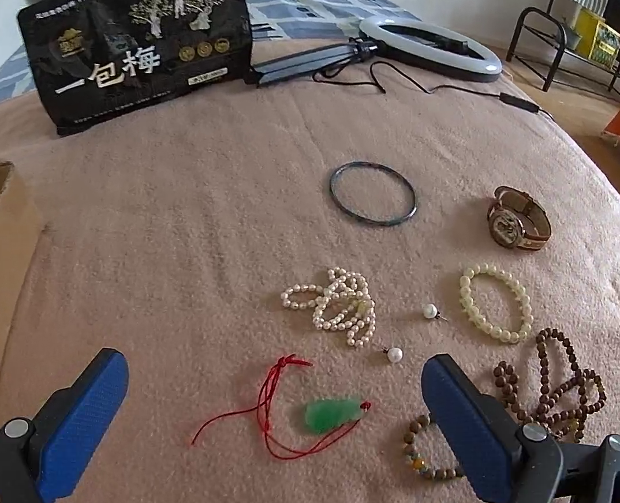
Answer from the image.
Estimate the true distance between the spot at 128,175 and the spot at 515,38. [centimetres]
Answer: 204
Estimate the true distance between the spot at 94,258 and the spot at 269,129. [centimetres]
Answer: 19
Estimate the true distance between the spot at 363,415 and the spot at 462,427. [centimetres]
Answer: 9
